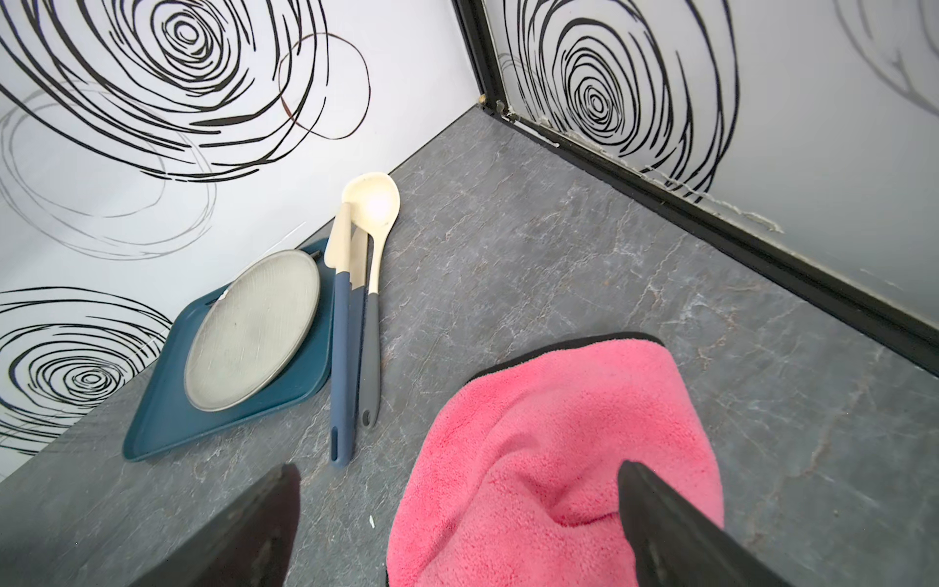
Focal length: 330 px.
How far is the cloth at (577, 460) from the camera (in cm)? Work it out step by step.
True size ≈ 17.8 cm
Endpoints: (417, 460), (716, 460)
Size in pixels = 716 − 417 = 299 px
Depth = focal length × true size / size in pixels = 330 × 17.8 / 299 = 19.6 cm
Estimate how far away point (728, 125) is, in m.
0.260
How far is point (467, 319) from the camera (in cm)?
31.6
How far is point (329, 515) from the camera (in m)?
0.272
